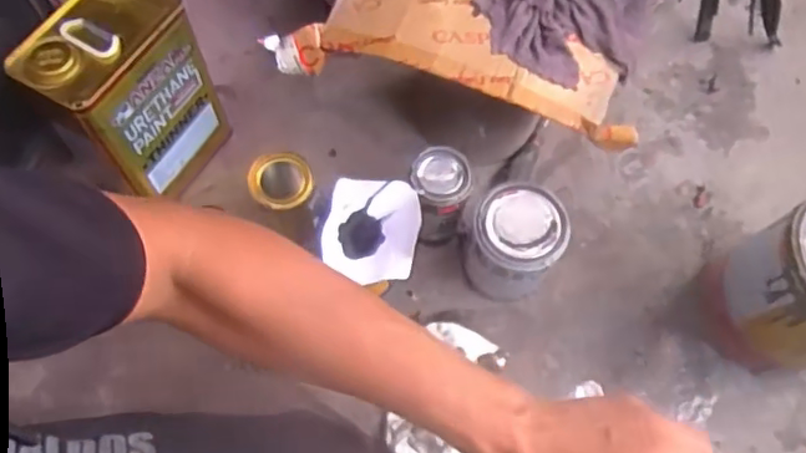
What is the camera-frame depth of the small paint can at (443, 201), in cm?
84.8
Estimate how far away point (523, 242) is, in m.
0.788
